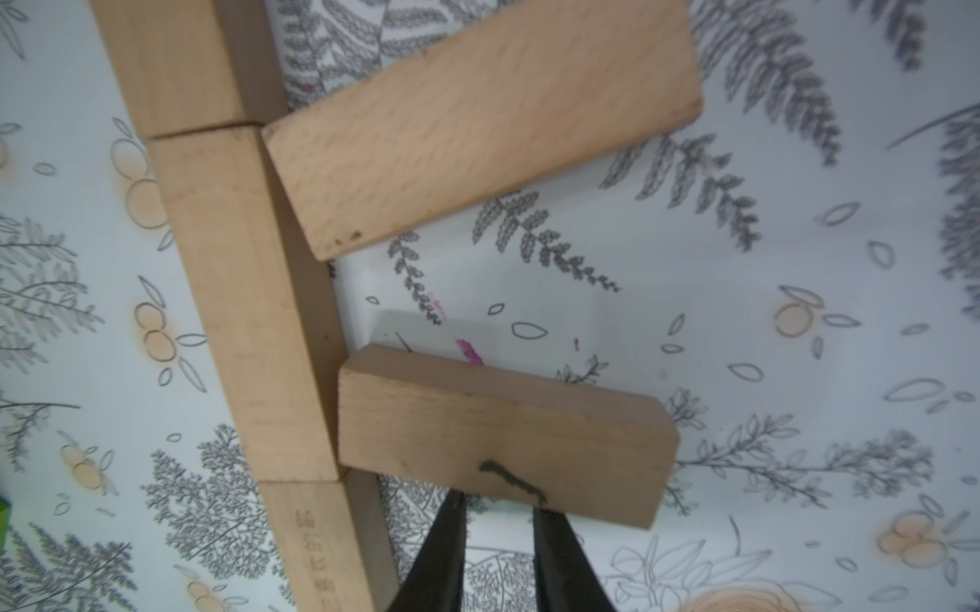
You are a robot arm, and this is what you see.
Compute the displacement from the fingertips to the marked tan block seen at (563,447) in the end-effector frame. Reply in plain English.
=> 14 mm right, 29 mm up and 8 mm back to reach the marked tan block seen at (563,447).
